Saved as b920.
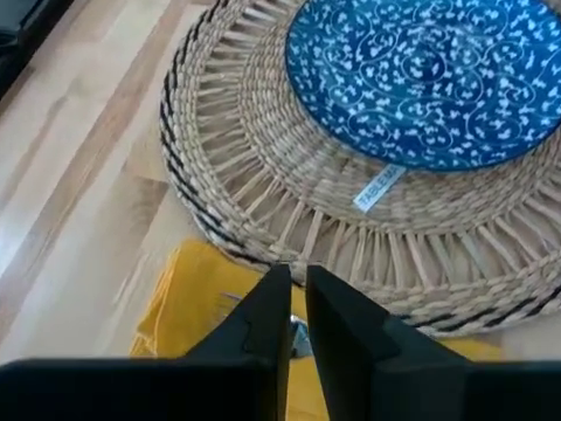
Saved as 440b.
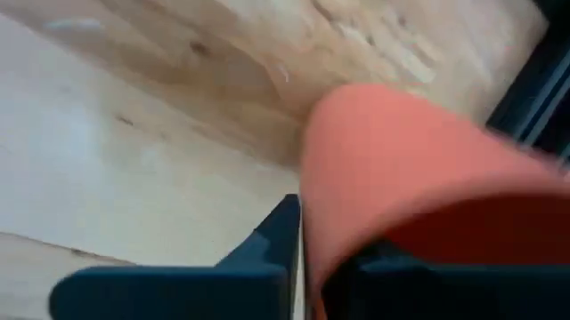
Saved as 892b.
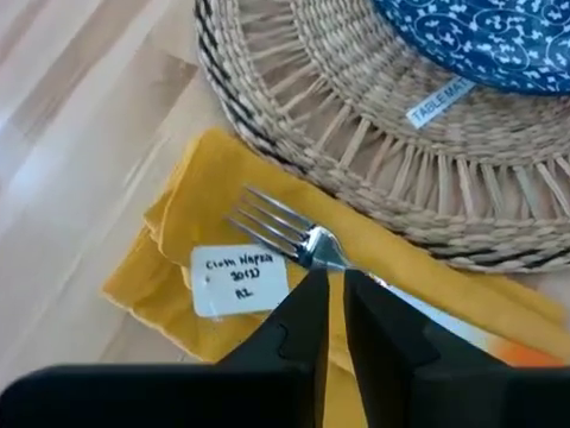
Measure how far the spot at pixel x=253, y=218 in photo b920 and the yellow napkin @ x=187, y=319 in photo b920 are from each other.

about 8.2 cm

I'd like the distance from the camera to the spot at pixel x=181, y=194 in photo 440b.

about 14.6 cm

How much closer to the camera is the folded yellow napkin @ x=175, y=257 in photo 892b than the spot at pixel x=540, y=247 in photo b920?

5.7 cm

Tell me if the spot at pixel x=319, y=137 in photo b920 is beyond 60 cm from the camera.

no

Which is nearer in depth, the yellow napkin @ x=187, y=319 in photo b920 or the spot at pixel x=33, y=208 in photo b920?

the yellow napkin @ x=187, y=319 in photo b920

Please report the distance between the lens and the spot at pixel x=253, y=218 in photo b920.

about 26.3 cm

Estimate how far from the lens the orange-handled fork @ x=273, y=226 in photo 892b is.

about 20.4 cm

